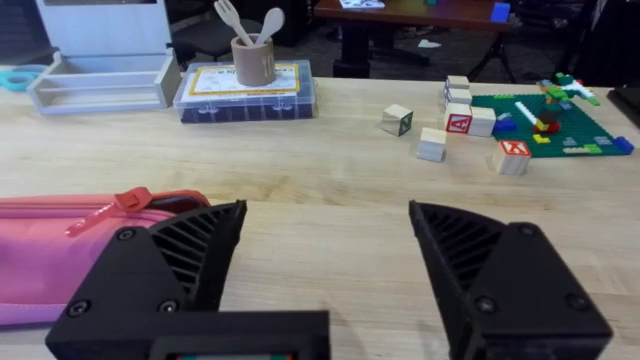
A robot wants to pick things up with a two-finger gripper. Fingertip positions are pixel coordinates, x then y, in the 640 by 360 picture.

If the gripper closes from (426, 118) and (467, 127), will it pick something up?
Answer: No

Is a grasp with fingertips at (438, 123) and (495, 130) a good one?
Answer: Yes

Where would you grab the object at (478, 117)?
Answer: [[433, 121], [500, 132]]

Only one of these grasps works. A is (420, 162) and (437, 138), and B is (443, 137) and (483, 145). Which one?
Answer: A

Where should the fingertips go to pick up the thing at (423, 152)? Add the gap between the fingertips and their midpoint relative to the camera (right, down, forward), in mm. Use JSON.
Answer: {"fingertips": [[410, 146], [450, 153]], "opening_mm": 50, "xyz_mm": [135, -31, 467]}

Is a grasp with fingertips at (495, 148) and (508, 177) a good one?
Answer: Yes

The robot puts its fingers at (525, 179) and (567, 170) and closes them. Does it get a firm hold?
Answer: No

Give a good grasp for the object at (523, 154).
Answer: [[486, 161], [530, 164]]

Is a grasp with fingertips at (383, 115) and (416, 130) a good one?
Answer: Yes

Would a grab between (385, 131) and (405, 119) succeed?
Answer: Yes

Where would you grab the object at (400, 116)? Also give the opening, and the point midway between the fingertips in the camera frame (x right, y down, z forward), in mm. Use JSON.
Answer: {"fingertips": [[369, 117], [413, 139]], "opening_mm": 76, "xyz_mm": [91, -64, 505]}

